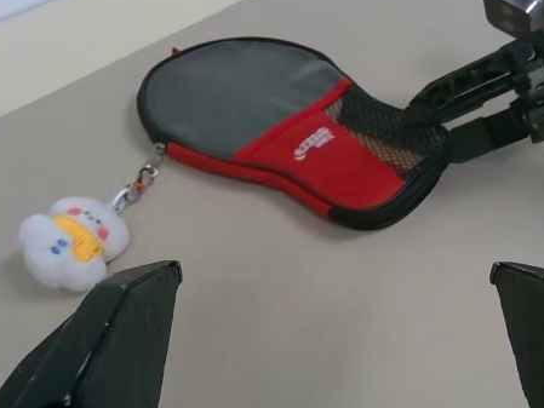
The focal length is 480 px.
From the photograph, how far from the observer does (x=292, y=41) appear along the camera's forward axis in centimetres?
46.5

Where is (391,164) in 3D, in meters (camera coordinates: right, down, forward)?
(0.080, -0.027, 0.318)

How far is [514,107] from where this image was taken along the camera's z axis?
0.29 meters

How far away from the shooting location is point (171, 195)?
0.34m

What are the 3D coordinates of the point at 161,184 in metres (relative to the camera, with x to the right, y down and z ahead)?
(-0.078, -0.013, 0.348)

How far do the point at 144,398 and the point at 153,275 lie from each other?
2.2 centimetres

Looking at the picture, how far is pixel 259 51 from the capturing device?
17.20 inches

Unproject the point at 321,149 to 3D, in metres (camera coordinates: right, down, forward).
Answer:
(0.035, -0.038, 0.338)

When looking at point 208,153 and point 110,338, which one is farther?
point 208,153

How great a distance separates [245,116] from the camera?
37.5 centimetres

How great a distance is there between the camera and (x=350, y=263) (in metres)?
0.29

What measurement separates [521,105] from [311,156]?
13.5cm

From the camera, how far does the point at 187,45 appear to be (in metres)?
0.47

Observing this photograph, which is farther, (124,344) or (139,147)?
(139,147)

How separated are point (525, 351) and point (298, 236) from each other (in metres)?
0.23

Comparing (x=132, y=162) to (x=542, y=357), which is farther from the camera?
(x=132, y=162)

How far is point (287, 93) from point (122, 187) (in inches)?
5.82

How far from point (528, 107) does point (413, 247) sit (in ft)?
0.35

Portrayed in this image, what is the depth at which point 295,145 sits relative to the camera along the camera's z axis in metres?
0.34

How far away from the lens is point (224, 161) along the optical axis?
342 mm

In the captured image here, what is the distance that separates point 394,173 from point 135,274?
25.0 centimetres
